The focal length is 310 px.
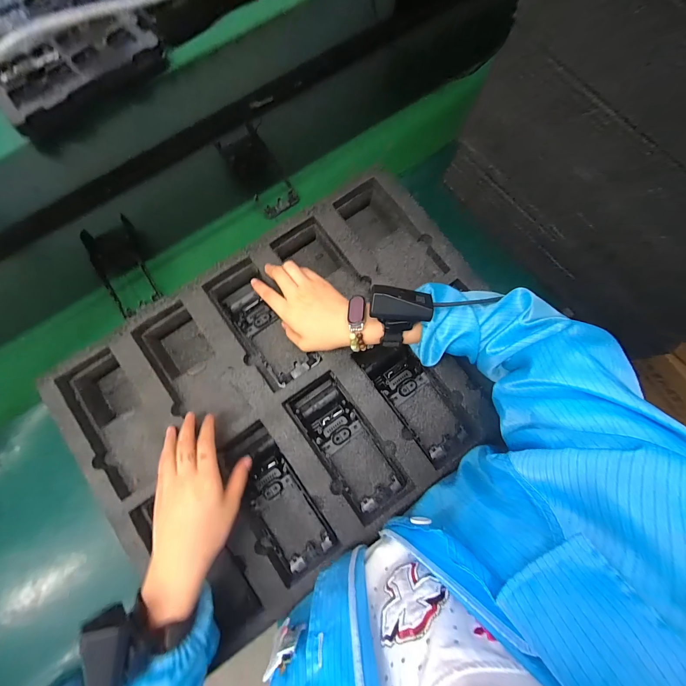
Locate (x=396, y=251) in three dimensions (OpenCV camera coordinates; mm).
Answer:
(84, -144, 487)

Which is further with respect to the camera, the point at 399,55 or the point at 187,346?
the point at 399,55

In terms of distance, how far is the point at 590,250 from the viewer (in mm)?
447

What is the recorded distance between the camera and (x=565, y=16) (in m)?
0.32

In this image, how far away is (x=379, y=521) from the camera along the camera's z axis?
0.39 metres

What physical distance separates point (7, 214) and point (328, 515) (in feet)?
2.83

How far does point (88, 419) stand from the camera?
0.43m

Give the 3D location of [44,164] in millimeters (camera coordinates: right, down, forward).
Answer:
(-611, -365, 635)

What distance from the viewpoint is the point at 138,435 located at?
1.409 feet

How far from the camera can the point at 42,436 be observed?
48.2 cm

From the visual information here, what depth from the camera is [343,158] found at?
23.67 inches

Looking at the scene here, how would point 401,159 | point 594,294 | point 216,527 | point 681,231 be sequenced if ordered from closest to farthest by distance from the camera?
point 216,527, point 681,231, point 594,294, point 401,159

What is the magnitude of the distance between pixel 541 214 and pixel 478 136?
15.0cm

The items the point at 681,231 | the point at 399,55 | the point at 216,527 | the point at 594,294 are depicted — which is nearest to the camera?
the point at 216,527

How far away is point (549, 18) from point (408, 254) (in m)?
0.28

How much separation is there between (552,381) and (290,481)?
0.33 m

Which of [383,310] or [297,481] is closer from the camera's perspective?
[383,310]

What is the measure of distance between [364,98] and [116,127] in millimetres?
558

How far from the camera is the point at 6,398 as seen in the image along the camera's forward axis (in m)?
0.49

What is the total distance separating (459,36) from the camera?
0.69 meters

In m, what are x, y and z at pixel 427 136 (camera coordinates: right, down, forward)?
(0.156, -0.382, 0.575)

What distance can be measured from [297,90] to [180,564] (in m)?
0.80

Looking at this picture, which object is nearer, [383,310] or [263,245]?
[383,310]
